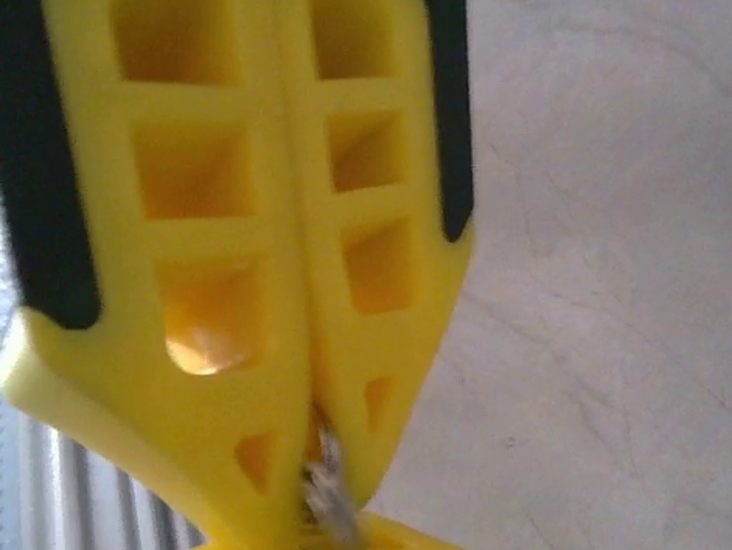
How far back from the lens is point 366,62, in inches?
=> 2.7 inches.
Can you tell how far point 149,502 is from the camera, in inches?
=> 12.9 inches.
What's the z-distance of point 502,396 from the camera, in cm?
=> 30.9 centimeters.
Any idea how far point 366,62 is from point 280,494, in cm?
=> 4.6 centimeters.
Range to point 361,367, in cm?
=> 6.4 centimeters.
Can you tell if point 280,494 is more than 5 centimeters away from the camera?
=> Yes.
